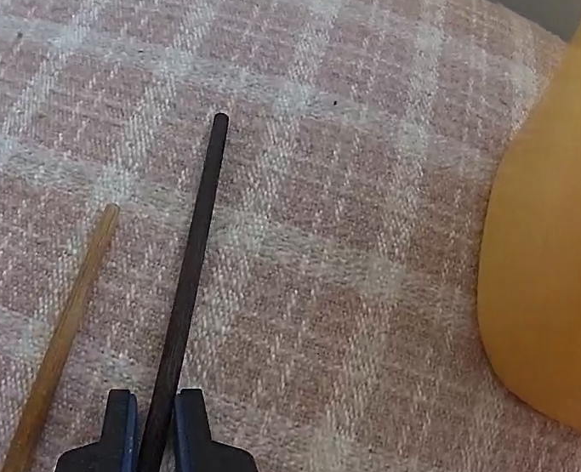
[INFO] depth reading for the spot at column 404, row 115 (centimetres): 16.1
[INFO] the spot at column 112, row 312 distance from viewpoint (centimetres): 12.5
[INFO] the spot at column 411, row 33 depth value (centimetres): 17.6
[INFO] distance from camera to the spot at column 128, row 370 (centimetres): 12.0
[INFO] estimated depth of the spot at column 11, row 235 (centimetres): 12.8
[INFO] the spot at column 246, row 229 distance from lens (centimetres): 13.8
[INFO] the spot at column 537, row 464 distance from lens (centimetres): 12.5
